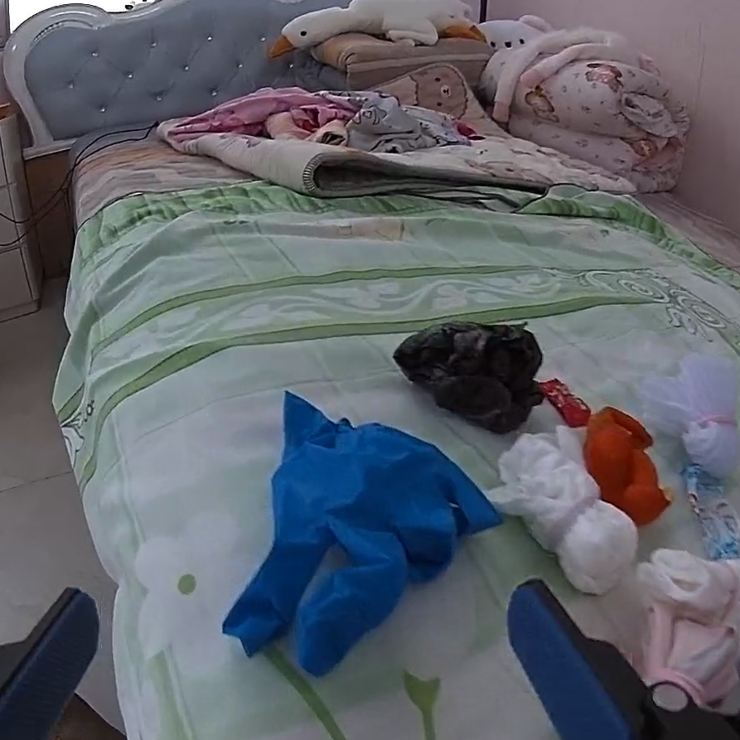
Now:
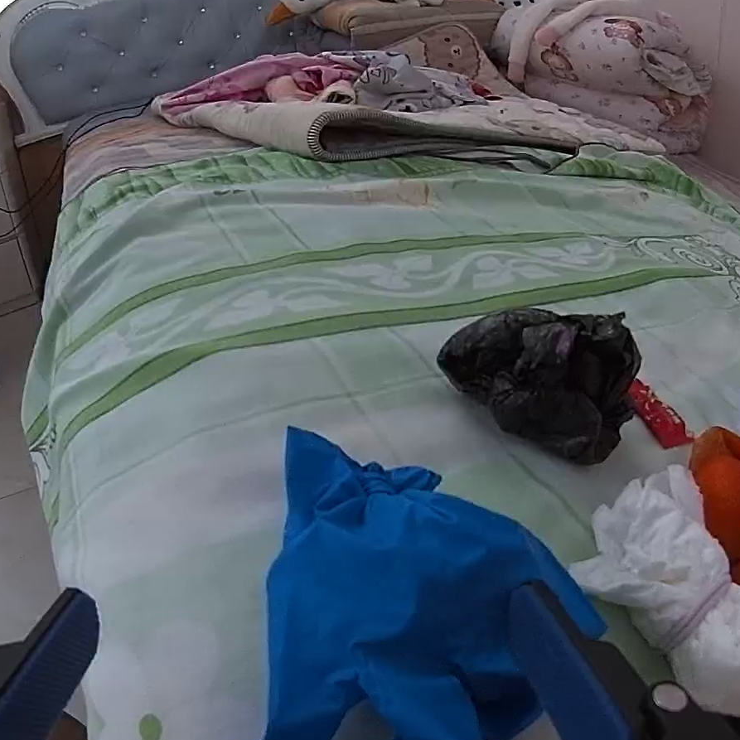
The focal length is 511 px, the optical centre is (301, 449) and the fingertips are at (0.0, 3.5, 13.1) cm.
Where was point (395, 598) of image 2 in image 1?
[351, 481]
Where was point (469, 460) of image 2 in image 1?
[412, 425]
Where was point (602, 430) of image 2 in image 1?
[511, 404]
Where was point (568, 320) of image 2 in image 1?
[487, 327]
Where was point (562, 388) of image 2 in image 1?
[480, 374]
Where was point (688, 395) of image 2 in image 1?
[601, 392]
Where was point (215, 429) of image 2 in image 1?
[231, 398]
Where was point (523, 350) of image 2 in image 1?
[454, 348]
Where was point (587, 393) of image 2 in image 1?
[499, 378]
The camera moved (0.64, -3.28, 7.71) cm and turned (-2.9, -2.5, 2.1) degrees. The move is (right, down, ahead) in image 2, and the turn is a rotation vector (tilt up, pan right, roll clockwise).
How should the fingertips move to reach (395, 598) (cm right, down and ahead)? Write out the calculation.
In image 1: (351, 481)
Lens distortion: small
Corrected for the turn = (351, 481) rotated by (2.9, 2.5, -2.1) degrees = (374, 453)
Shift in y = 453 - 598 = -145 px
Pixels from centre = 453 - 449 = 4 px
Depth = (focal length * move down - pixels from centre * move ahead) / shift = (511 * (-3.28) - 4 * 7.71) / (-145) = (-1676.08 - 30.84) / (-145) = -1706.92 / (-145) = 11.8 cm
Right of the camera ≈ 2.2 cm
Down from the camera ≈ 3.6 cm
From the fingertips = (right, down, depth) - fingertips = (2.2, 3.6, 11.8) - (0.0, 3.5, 13.1) = (2.2, 0.1, -1.3) cm
Would closing now pinch that exact spot? maybe
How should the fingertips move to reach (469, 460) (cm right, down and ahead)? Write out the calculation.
In image 1: (412, 425)
Lens distortion: small
Corrected for the turn = (412, 425) rotated by (2.9, 2.5, -2.1) degrees = (435, 394)
Shift in y = 394 - 460 = -66 px
Pixels from centre = 394 - 449 = -55 px
Depth = (focal length * move down - pixels from centre * move ahead) / shift = (511 * (-3.28) - (-55) * 7.71) / (-66) = (-1676.08 - (-424.05)) / (-66) = -1252.03 / (-66) = 19.0 cm
Right of the camera ≈ 6.5 cm
Down from the camera ≈ 0.4 cm
From the fingertips = (right, down, depth) - fingertips = (6.5, 0.4, 19.0) - (0.0, 3.5, 13.1) = (6.5, -3.1, 5.9) cm
Would closing now pinch that exact spot? no
